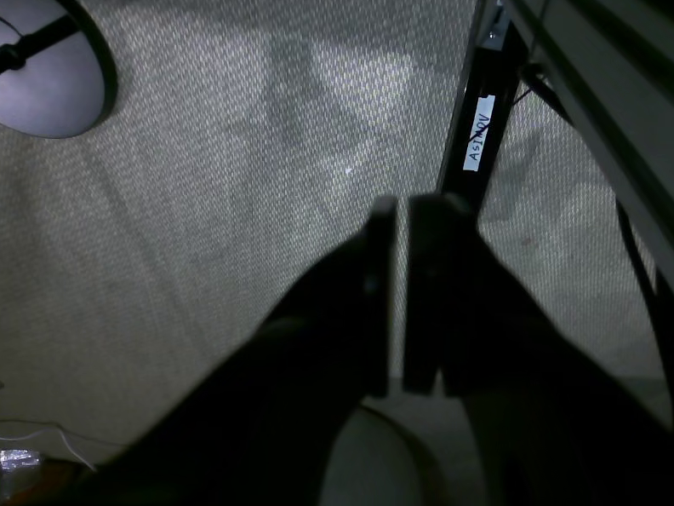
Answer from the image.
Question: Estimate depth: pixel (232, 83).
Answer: ~62.4 cm.

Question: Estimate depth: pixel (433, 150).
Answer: ~60.2 cm.

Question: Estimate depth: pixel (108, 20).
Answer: ~61.5 cm.

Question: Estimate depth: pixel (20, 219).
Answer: ~84.5 cm.

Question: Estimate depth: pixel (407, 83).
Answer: ~56.5 cm.

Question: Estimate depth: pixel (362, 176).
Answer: ~65.2 cm.

